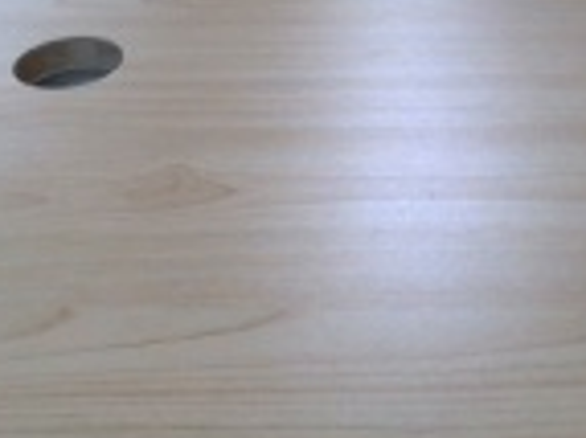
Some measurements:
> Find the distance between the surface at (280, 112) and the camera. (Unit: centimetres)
~35.6 cm
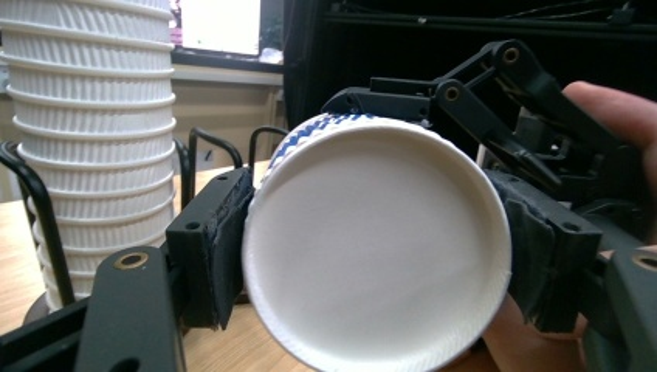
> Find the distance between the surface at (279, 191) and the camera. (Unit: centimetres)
~8.0 cm
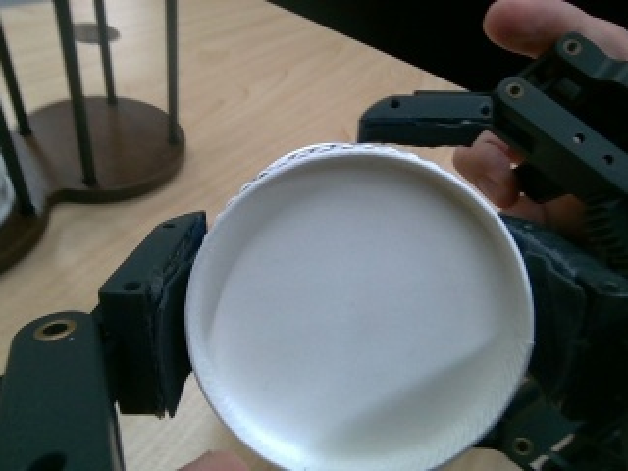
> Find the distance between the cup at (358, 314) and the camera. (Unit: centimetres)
~8.2 cm
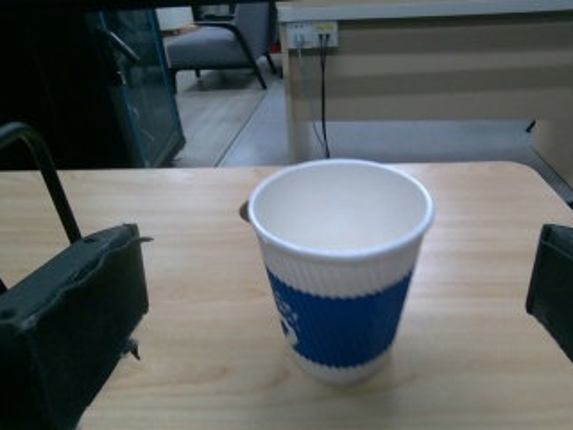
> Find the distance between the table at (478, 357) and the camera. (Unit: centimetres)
~19.9 cm
